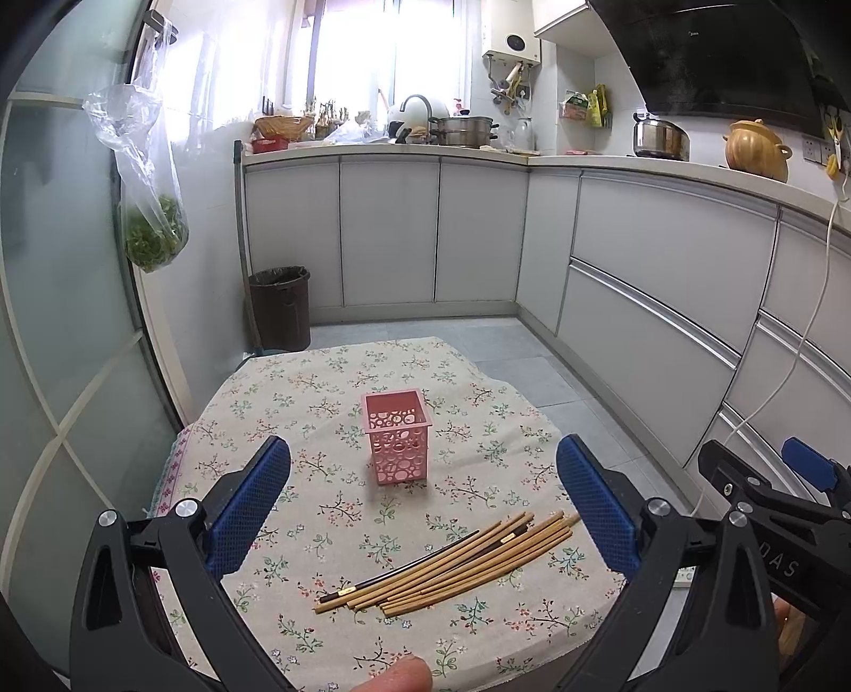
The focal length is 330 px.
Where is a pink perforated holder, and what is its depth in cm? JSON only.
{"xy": [397, 435], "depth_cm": 37.2}
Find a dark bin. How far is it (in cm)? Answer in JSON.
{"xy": [281, 306], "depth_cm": 108.8}
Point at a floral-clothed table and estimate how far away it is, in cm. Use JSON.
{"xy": [298, 389], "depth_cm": 57.5}
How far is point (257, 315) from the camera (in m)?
1.10
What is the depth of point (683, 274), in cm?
59.6
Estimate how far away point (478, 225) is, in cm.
134.8
